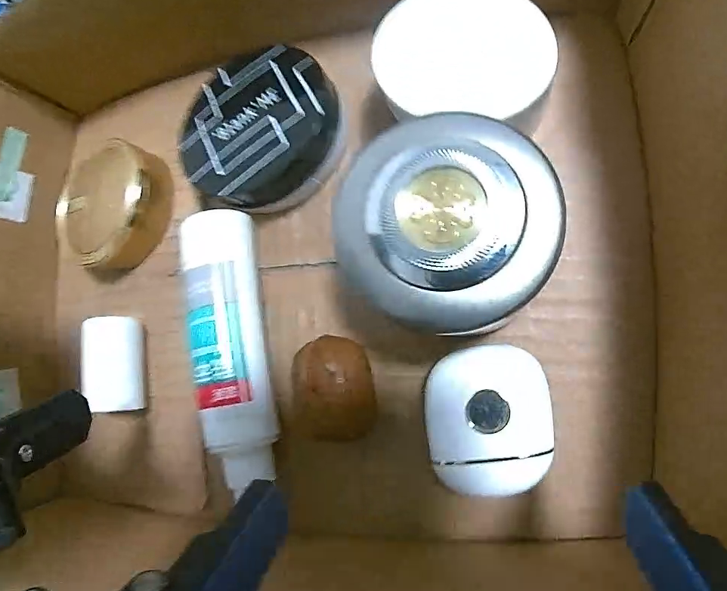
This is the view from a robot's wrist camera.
The z-distance from the camera to the spot at pixel (563, 285) is 7 inches.
Going straight from the spot at pixel (351, 34) to the spot at pixel (494, 19) covers 3 inches.
The distance from the camera to the spot at pixel (283, 42) is 8 inches.
